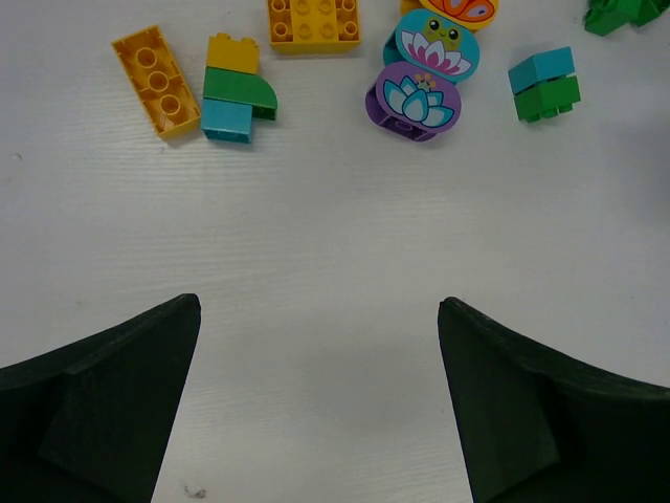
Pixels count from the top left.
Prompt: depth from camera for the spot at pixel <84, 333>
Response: Approximately 280 millimetres

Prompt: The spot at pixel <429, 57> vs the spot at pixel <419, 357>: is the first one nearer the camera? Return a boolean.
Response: True

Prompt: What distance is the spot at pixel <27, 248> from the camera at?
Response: Approximately 272 millimetres

